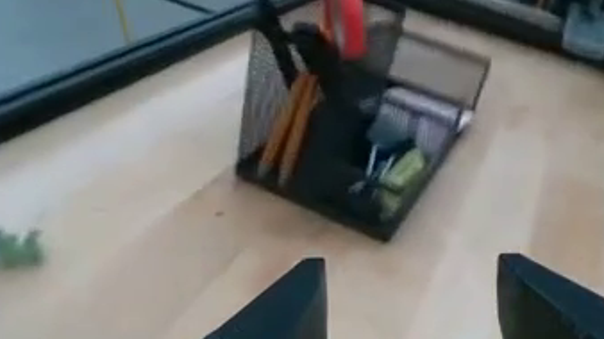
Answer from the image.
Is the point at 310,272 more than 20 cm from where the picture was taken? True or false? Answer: false
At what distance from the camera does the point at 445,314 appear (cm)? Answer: 28.3 cm
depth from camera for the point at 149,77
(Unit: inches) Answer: 17.7 in
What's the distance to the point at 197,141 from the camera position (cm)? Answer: 38.4 cm
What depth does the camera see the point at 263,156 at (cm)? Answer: 35.2 cm
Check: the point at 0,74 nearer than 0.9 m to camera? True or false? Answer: false
